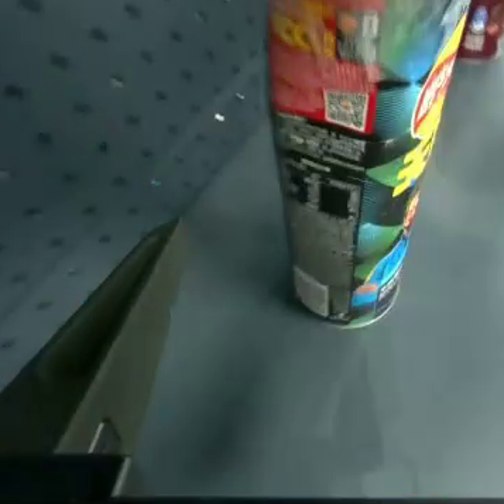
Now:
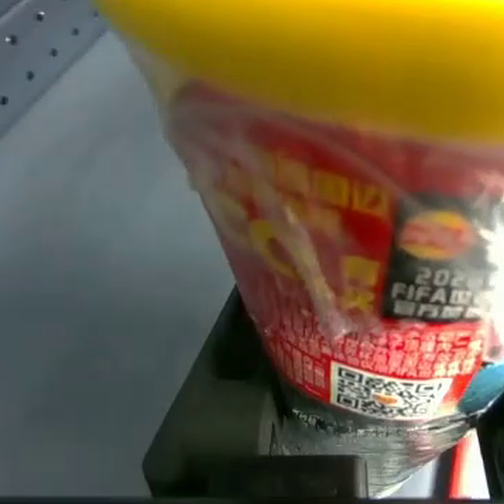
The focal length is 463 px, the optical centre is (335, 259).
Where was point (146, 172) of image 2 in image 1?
hidden
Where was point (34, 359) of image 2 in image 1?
[259, 344]
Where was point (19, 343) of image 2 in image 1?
[246, 332]
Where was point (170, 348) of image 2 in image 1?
[362, 346]
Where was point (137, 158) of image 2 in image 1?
hidden
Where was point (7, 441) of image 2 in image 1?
[244, 404]
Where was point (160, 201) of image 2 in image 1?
hidden
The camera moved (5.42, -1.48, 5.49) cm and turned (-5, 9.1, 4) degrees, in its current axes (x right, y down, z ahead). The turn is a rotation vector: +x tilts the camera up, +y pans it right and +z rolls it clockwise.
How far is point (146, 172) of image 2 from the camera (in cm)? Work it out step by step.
Same point in image 1: hidden, so can't triangulate
Depth: about 27.5 cm
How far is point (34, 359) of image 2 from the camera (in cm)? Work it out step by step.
Same point in image 1: (259, 344)
Lens distortion: small
Corrected for the turn = (259, 344) rotated by (5, -9.1, -4) degrees = (187, 313)
Shift in x = 187 - 34 = 153 px
Pixels from centre = 187 - 335 = -148 px
Depth = (focal length * move right - pixels from centre * move ahead) / shift = (463 * 5.42 - (-148) * 5.49) / 153 = (2509.46 - (-812.52)) / 153 = 3321.98 / 153 = 21.7 cm
